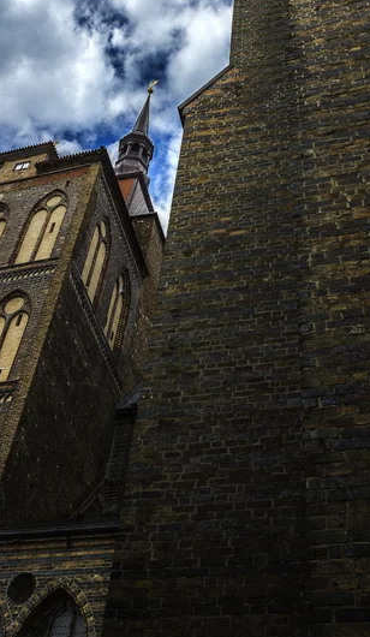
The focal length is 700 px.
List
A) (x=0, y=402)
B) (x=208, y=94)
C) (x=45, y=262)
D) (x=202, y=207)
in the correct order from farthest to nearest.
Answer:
(x=45, y=262) → (x=0, y=402) → (x=208, y=94) → (x=202, y=207)

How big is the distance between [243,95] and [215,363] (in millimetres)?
5005

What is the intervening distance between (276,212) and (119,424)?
21.1 feet

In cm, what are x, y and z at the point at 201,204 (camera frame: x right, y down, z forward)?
(21, -145, 900)

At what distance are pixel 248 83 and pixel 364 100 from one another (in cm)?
286

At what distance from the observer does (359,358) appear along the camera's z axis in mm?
5563

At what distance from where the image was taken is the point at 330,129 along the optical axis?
26.2 ft

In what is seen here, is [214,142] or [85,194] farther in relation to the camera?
[85,194]

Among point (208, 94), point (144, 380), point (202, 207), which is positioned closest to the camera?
point (144, 380)

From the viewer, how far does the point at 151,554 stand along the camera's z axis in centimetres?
594

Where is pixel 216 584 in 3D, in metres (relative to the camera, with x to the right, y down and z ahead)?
(0.25, 2.11, 5.58)

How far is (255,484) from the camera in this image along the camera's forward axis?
6101 millimetres

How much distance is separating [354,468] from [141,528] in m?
2.13

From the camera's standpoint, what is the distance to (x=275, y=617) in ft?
17.3

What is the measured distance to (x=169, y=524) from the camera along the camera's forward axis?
608cm

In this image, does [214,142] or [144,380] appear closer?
[144,380]

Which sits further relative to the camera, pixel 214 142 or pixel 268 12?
pixel 268 12

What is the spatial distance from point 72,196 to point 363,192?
12967 millimetres

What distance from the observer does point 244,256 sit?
26.7 ft

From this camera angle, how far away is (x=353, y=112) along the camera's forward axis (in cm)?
809

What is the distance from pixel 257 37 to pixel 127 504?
812cm

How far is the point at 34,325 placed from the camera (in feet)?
49.6

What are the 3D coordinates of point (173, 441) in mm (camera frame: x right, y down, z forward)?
(-109, 1171, 6683)
